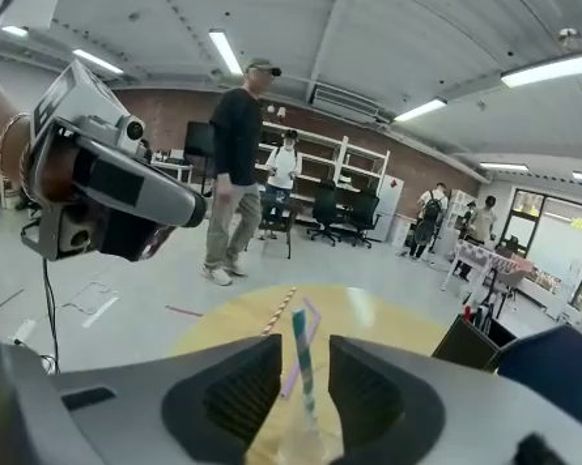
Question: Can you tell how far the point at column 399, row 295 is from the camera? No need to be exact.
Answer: 210 centimeters

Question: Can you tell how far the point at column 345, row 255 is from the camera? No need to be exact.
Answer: 310 centimeters

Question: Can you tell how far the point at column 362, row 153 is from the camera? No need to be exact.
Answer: 415 centimeters

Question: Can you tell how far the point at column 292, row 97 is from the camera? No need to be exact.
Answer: 412 centimeters

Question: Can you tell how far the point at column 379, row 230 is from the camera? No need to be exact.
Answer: 445 centimeters

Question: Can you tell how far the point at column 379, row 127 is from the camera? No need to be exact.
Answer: 408 centimeters

